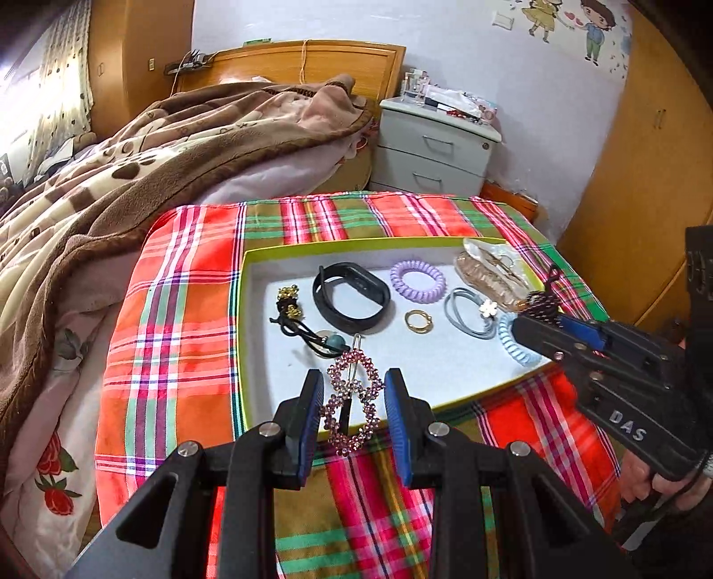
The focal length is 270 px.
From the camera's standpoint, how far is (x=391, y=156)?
0.816 metres

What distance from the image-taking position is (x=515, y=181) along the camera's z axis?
968 mm

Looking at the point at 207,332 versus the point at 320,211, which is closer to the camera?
the point at 207,332

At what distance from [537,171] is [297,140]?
3.768 feet

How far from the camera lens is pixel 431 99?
0.764m

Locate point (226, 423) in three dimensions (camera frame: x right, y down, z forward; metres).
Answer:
(-0.080, 0.074, 0.149)

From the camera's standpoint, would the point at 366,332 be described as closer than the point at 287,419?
No

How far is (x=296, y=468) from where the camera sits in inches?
2.58

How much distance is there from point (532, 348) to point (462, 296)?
4.64 inches

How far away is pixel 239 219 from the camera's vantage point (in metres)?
0.279

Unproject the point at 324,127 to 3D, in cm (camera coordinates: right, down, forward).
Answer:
(-7.3, -46.9, 60.7)

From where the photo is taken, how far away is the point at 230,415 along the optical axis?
0.153m

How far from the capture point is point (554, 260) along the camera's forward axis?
320 millimetres

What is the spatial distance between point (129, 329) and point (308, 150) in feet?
1.678

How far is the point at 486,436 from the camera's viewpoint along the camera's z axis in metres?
0.161

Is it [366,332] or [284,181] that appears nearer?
[366,332]

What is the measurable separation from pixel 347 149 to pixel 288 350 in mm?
685

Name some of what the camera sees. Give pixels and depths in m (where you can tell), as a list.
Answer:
- purple coil tie [418,281]
- grey nightstand [435,151]: 0.754 m
- flower [473,312]: 0.235 m
- teal bead [333,343]: 0.187 m
- gold ring [420,321]
- black band [349,296]
